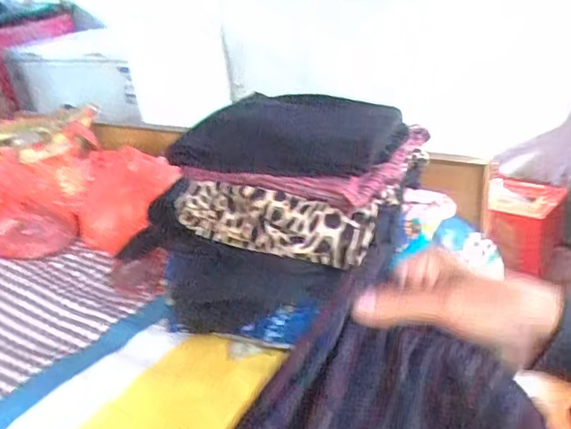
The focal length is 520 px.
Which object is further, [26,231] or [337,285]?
[26,231]

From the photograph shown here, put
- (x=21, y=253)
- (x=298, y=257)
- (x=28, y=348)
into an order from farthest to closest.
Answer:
(x=21, y=253), (x=28, y=348), (x=298, y=257)

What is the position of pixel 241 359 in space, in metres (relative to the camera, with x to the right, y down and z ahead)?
(-0.064, 0.212, 0.757)

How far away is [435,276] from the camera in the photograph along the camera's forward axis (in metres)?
0.369

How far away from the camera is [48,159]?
120.8cm

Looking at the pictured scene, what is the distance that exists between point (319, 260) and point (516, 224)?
1.190 metres

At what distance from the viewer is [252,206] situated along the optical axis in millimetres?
682

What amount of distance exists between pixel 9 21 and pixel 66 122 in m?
0.954

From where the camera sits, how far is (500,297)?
0.360 meters

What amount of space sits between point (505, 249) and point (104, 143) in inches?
50.25

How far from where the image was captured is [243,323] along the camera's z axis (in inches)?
30.01

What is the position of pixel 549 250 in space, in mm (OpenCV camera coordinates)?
(873, 120, 1709)

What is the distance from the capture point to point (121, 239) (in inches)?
40.65

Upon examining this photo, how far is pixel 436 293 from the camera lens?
1.191 feet

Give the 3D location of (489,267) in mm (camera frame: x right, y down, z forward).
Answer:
(403, 103, 1020)

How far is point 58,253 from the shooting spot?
1.071 meters

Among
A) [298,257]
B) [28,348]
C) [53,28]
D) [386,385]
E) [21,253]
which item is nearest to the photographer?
[386,385]

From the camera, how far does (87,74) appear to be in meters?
1.623

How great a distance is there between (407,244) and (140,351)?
0.459m

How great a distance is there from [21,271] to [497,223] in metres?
1.325

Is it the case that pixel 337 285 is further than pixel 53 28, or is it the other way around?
pixel 53 28

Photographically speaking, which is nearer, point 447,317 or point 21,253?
point 447,317

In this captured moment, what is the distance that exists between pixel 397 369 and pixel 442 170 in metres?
0.736
